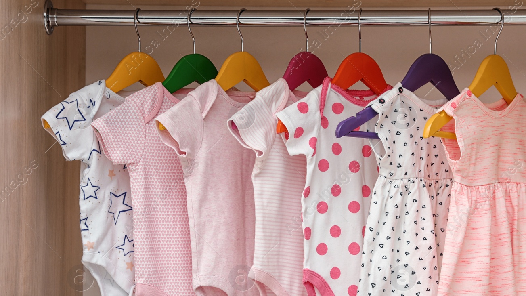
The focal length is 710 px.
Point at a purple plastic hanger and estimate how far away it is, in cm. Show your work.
Position in the image: (411, 82)
Edges: (337, 137), (445, 62)
Apparent size = √((445 - 337)² + (137 - 62)²) = 131 px
True size ≈ 19.9 cm
Depth = focal length · true size / apparent size = 710 · 19.9 / 131 = 107.9 cm
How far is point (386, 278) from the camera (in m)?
1.016
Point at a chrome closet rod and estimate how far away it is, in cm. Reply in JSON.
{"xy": [330, 18], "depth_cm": 109.8}
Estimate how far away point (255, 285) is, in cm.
107.2
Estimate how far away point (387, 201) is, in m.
1.035
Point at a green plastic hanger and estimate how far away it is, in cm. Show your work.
Position in the image: (190, 68)
Edges: (172, 93), (194, 9)
Apparent size = √((194 - 172)² + (93 - 9)²) = 87 px
True size ≈ 13.5 cm
Depth = focal length · true size / apparent size = 710 · 13.5 / 87 = 110.2 cm
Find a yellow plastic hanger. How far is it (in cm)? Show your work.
Position in the image: (479, 87)
Edges: (426, 137), (508, 71)
Apparent size = √((508 - 426)² + (137 - 71)²) = 105 px
True size ≈ 15.6 cm
Depth = focal length · true size / apparent size = 710 · 15.6 / 105 = 105.5 cm
